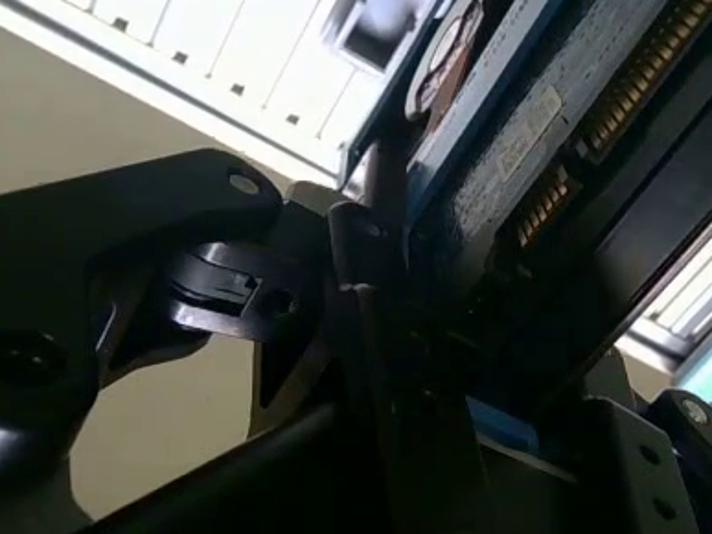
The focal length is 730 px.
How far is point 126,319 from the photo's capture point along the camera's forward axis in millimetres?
96

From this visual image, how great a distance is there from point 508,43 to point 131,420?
156.8 cm

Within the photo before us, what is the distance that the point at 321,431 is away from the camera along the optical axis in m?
0.086

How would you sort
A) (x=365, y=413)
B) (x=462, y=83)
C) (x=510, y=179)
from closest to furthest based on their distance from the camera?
(x=365, y=413)
(x=510, y=179)
(x=462, y=83)

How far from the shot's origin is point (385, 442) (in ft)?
0.251

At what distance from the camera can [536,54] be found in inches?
4.67

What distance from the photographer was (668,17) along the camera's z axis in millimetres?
91

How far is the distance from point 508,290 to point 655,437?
3.0 cm

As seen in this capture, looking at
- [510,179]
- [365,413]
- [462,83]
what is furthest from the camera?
[462,83]

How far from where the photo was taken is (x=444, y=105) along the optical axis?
150 mm

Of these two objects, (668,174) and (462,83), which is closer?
(668,174)

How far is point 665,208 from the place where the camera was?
96 millimetres

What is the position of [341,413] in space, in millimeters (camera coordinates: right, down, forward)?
(-2, 18, 89)

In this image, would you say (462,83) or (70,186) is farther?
(462,83)

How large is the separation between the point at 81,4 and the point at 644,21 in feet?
1.450

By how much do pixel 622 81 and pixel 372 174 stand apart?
0.209ft

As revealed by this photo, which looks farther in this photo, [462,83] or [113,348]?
[462,83]

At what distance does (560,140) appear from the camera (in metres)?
0.102

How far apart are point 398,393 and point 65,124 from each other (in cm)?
145.9

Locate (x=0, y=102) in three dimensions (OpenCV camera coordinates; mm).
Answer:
(-656, -306, 1397)

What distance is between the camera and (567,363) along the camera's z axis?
0.356 ft

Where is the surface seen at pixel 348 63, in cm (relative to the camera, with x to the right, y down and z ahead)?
(-0.4, -12.9, 46.2)
